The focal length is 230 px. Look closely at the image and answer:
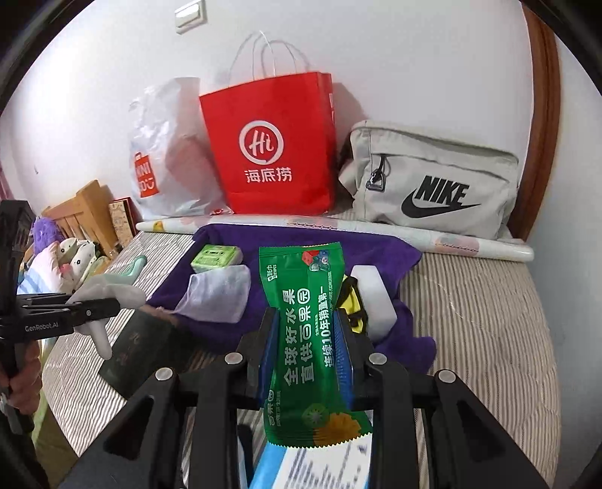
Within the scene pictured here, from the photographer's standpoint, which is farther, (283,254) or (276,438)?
(283,254)

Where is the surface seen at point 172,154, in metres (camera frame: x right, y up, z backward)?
(-0.264, 0.201, -0.376)

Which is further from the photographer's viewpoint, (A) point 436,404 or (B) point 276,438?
(B) point 276,438

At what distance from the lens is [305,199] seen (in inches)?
17.10

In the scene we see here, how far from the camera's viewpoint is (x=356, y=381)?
0.070 meters

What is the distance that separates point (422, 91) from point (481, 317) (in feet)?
1.389

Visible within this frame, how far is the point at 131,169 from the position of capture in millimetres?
423

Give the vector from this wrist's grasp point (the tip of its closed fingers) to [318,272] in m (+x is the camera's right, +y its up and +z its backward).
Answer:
(0.007, 0.027, -0.007)

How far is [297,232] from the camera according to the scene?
37.0 cm

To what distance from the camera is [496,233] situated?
31.8 centimetres

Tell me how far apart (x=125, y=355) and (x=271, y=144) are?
0.388 meters

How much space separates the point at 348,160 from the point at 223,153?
9.64 inches

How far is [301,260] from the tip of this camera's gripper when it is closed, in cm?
3.6

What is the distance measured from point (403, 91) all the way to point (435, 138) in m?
0.144

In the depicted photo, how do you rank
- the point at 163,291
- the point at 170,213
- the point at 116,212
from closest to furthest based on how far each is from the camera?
the point at 163,291, the point at 170,213, the point at 116,212

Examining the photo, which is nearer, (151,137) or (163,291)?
(163,291)

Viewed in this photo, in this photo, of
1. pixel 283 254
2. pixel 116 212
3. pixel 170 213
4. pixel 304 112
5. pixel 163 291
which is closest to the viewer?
pixel 283 254

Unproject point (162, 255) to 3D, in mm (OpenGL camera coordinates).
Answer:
(-301, 0, -422)

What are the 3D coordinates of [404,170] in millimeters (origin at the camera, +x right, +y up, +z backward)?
(158, 137, -330)

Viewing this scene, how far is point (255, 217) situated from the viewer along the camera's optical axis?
411 mm

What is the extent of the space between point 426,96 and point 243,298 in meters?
0.501

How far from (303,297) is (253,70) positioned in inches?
19.70

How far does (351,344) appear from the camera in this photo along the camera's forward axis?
8.8cm

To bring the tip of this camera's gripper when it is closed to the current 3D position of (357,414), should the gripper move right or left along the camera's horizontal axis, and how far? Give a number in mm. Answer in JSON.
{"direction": "right", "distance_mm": 24}

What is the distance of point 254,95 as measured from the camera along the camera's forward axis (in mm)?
316

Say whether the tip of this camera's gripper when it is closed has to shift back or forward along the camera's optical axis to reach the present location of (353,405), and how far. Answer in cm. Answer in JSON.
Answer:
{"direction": "back", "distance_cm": 6.4}

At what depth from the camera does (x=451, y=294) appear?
286mm
